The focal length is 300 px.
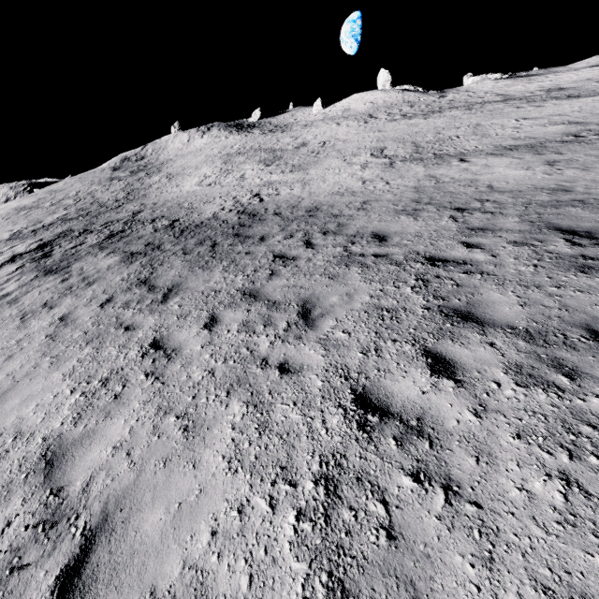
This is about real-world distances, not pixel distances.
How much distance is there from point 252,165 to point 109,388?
103ft

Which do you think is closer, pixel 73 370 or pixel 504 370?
pixel 504 370

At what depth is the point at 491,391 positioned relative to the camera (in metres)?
3.21

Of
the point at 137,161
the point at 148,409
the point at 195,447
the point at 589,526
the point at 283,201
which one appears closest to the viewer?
the point at 589,526

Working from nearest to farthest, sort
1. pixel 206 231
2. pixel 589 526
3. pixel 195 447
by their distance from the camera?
pixel 589 526, pixel 195 447, pixel 206 231

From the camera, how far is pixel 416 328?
4418 millimetres

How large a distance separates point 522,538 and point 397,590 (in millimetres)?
960

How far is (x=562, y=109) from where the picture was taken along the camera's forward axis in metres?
19.6

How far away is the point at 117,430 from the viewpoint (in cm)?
392

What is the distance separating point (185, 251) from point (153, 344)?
6.08 meters

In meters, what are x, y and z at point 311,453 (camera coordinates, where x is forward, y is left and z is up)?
(3.04, -0.12, -1.56)

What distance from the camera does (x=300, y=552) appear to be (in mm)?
2330

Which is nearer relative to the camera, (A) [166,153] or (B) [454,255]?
(B) [454,255]

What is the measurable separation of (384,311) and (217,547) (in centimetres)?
375

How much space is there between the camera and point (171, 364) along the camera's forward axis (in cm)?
494

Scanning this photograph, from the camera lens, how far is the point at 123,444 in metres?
3.70

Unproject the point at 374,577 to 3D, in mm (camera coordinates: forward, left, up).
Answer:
(2111, -531, -1956)

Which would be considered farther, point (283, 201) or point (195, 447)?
point (283, 201)

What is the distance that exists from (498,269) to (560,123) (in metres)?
19.2

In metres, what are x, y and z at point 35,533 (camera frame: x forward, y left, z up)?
(2.99, 2.64, -2.34)

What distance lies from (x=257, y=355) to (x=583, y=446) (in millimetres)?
3753

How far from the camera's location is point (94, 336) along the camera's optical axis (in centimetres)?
648

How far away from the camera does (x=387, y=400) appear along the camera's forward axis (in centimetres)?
340
